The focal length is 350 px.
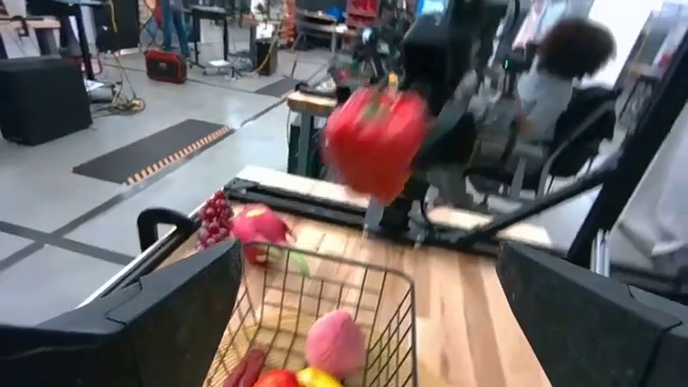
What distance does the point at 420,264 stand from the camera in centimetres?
64.9

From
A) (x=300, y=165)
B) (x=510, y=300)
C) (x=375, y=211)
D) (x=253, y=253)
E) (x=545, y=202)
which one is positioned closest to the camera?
(x=510, y=300)

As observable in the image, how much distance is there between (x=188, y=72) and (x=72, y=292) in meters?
4.12

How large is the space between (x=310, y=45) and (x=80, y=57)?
2.78 m

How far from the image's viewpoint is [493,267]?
674 mm

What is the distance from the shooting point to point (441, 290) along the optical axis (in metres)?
0.60

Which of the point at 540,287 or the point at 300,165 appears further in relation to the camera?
the point at 300,165

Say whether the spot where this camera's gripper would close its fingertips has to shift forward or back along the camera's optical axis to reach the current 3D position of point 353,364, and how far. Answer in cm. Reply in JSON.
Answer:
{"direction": "forward", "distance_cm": 28.6}

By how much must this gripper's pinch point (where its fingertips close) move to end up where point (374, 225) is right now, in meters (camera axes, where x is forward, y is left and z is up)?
(0.596, -0.048, -0.040)

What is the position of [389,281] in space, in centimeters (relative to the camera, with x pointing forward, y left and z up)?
(59.4, -7.5, -14.5)

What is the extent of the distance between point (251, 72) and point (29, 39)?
276.5 cm

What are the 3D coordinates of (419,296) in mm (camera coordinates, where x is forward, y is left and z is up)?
(579, -123, -167)

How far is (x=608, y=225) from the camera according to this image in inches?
24.38

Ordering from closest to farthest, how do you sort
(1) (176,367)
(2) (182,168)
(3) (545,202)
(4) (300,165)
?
(1) (176,367) < (3) (545,202) < (4) (300,165) < (2) (182,168)

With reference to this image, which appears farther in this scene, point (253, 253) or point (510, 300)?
point (253, 253)

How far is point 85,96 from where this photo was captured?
2826 mm

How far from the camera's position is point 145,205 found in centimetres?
209.5

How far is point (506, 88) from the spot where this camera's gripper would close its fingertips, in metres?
0.29

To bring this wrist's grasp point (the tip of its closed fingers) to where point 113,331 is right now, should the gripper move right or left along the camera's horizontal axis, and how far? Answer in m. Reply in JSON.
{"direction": "left", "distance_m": 0.048}

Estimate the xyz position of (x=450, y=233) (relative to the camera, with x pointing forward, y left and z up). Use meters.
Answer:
(0.711, -0.215, -0.077)

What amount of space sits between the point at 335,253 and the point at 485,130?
0.39 metres

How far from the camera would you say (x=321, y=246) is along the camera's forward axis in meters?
0.66

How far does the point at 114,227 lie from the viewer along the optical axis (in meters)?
1.88

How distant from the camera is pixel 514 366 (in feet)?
1.58

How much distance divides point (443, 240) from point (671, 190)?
249.8cm

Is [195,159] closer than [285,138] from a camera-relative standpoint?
Yes

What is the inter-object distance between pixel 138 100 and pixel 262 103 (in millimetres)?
1289
